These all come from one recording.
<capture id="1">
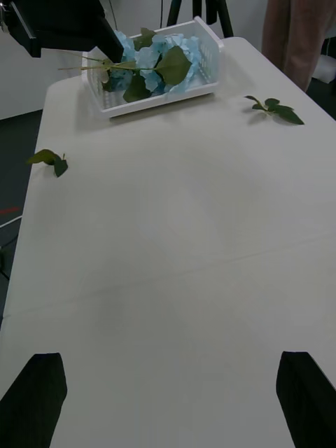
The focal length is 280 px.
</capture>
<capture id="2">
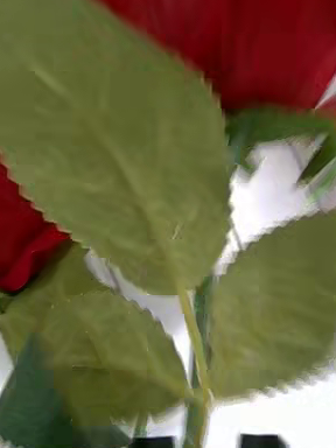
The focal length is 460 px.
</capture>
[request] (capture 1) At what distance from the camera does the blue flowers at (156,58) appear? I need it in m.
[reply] 0.743
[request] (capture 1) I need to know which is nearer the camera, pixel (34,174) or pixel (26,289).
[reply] pixel (26,289)
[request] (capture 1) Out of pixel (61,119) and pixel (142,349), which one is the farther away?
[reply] pixel (61,119)
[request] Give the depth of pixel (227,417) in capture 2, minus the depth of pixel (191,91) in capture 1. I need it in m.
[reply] -0.525
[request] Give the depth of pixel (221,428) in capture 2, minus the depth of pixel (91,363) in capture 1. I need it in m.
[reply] -0.177
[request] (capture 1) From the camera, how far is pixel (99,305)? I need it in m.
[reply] 0.429
